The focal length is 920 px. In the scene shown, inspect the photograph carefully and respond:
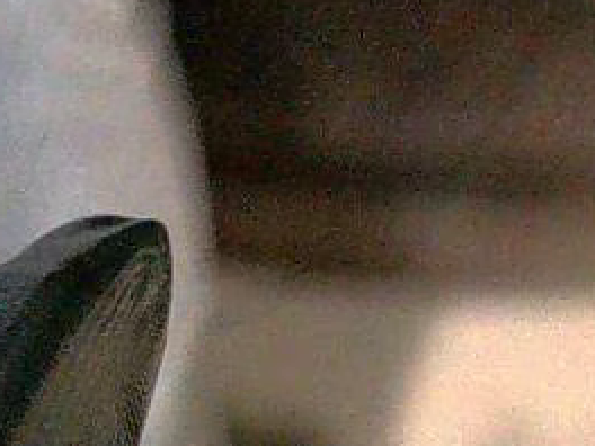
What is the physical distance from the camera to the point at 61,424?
0.074 metres

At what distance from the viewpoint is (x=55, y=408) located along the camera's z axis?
73mm

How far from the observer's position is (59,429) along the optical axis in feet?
0.244

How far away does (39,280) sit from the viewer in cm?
8.1

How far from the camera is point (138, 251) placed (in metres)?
0.096

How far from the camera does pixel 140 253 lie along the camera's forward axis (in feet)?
0.315
